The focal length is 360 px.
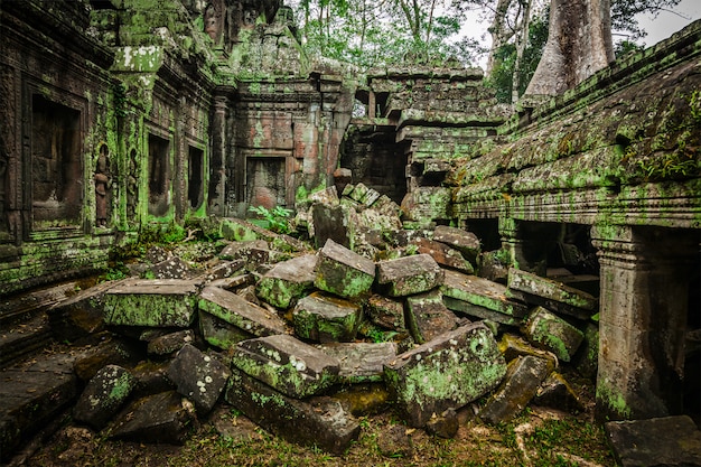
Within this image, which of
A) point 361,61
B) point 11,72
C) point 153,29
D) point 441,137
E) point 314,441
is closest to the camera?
point 314,441

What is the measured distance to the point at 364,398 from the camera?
119 inches

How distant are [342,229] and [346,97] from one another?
238 inches

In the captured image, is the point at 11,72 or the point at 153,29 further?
the point at 153,29

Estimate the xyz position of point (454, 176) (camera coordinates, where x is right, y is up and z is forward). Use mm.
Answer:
(2103, 1159, 7285)

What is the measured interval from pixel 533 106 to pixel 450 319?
4.80 meters

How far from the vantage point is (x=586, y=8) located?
9344 millimetres

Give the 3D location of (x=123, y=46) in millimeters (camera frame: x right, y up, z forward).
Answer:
(-4658, 3841, 7371)

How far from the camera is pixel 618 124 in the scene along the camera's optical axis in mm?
2979

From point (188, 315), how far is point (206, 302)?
0.65 feet

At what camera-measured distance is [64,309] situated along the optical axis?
3592 mm

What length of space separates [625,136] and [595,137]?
47 cm

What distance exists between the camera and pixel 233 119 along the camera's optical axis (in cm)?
1027

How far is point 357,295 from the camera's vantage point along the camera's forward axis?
3754 mm

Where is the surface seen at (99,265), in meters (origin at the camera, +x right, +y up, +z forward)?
(-3.75, -0.48, 5.35)

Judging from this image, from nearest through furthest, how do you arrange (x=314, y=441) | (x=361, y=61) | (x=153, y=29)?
(x=314, y=441) < (x=153, y=29) < (x=361, y=61)

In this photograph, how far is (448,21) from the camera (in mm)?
19062

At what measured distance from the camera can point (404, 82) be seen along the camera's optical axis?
397 inches

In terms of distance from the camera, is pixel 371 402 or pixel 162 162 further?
pixel 162 162

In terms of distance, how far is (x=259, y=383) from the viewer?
2.82m

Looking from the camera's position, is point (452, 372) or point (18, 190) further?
point (18, 190)

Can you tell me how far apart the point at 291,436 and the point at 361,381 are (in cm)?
70

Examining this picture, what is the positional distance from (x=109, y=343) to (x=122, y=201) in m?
3.46
